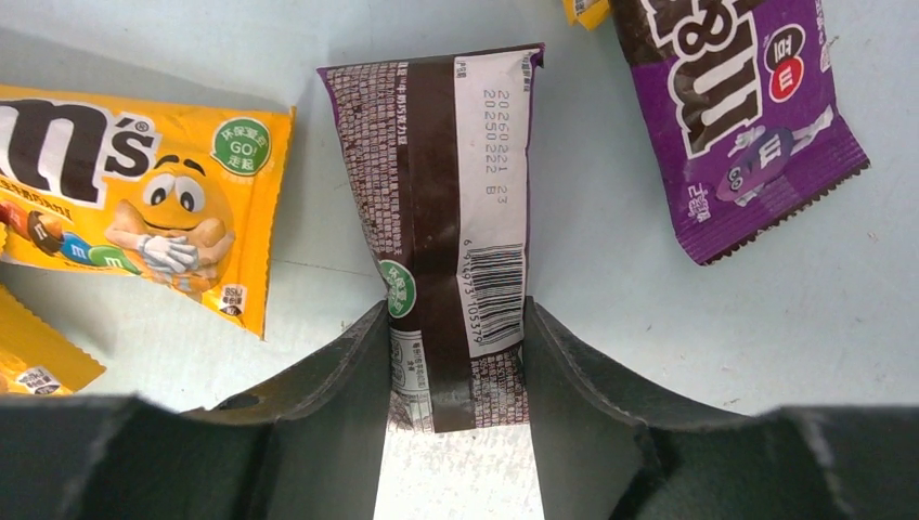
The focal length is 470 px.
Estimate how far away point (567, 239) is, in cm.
15.2
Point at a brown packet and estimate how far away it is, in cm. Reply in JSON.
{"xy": [431, 113], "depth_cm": 12.0}
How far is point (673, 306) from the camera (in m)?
0.16
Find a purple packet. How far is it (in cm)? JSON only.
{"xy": [754, 143], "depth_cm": 13.4}
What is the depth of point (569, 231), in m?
0.15
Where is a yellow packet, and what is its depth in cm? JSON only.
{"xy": [142, 179], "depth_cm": 12.0}
